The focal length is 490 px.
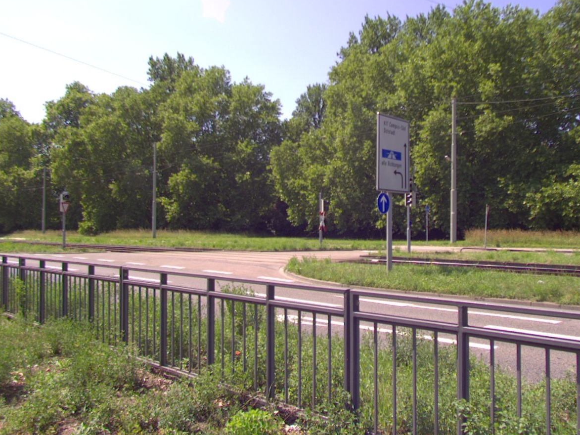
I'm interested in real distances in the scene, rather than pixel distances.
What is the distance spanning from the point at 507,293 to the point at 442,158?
33.8m

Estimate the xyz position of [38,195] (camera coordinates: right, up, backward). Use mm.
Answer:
(-40371, 3481, -81692)

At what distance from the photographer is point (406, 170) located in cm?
1410

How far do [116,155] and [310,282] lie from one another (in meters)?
60.6

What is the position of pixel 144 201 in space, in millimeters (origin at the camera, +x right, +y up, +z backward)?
(-19243, 1982, -66647)

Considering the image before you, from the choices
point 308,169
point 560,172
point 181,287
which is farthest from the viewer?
point 308,169

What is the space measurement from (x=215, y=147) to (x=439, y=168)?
39689 mm

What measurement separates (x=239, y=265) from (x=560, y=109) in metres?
36.0

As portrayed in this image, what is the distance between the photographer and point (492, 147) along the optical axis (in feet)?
136

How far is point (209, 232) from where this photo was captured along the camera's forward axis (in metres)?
65.3

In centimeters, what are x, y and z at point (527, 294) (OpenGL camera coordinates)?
(504, -159, -1019)

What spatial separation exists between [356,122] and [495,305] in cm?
3923

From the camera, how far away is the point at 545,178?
3952cm

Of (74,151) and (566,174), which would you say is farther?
(74,151)

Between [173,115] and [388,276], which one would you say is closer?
[388,276]

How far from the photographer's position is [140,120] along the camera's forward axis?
72.8m

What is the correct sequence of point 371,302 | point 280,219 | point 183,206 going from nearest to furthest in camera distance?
1. point 371,302
2. point 183,206
3. point 280,219

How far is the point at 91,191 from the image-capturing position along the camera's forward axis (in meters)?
68.7

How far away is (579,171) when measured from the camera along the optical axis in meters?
37.3

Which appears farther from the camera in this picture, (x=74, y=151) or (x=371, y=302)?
(x=74, y=151)

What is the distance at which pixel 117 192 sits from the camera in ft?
216

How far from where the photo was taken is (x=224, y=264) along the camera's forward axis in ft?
69.0

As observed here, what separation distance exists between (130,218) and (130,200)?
2766mm
